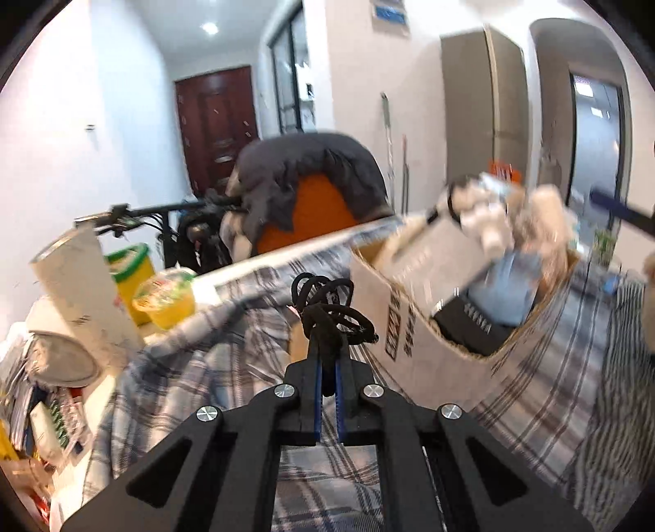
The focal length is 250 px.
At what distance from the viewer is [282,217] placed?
1.965ft

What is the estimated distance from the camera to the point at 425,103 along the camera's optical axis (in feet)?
4.499

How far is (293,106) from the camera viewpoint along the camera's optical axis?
6.494ft

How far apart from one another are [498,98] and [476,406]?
1770 millimetres

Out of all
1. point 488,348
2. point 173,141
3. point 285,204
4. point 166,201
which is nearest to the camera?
point 488,348

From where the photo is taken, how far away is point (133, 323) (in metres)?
0.213

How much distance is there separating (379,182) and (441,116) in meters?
1.389

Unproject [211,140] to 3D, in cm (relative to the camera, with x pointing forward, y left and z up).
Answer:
(310.5, 174.6, 205.3)

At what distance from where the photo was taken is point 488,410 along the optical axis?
0.156 meters

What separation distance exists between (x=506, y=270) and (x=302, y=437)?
149 millimetres

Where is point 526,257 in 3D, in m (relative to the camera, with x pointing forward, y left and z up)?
(0.144, -0.148, 0.014)

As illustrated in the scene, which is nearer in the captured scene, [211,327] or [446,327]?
[446,327]

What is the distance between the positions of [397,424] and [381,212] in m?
0.658

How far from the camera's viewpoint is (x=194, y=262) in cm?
95.9

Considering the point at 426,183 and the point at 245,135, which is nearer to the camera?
the point at 426,183

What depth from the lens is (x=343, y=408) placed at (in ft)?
0.237

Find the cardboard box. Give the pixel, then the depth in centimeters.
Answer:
(413, 339), 14.4 centimeters

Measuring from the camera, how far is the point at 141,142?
1.275 metres
